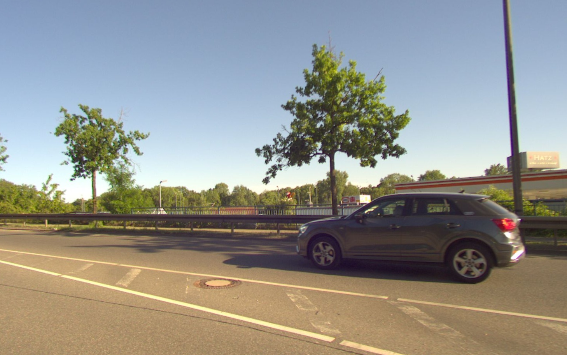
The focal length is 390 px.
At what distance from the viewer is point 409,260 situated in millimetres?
7262

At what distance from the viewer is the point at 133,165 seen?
21859mm

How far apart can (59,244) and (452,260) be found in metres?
12.1

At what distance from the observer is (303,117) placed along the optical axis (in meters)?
14.2

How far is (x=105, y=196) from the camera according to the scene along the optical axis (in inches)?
922

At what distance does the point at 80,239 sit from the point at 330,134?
9.99m

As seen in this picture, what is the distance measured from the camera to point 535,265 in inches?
249

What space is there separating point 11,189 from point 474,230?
39.8 m

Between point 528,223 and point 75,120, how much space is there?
18890mm

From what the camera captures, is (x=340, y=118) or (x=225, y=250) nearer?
(x=225, y=250)

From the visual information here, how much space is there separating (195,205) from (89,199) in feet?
18.2

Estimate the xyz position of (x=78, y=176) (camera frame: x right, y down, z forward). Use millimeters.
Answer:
(-11669, -61, 21111)

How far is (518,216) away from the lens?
6589 mm

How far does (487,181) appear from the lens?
2111cm

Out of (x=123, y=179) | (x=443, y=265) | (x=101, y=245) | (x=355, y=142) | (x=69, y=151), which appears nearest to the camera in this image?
(x=443, y=265)

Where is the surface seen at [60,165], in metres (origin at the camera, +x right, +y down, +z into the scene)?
(-11.32, -0.63, 18.78)

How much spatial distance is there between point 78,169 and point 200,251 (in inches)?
557

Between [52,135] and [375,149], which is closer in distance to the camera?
[375,149]

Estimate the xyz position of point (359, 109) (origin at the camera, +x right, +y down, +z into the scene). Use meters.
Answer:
(2.54, -2.22, 13.52)

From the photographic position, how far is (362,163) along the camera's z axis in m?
14.6

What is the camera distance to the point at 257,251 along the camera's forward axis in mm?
10603

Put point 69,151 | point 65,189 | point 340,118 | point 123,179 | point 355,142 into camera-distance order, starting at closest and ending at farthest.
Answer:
point 355,142 < point 340,118 < point 69,151 < point 123,179 < point 65,189

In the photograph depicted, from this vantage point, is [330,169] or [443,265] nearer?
[443,265]
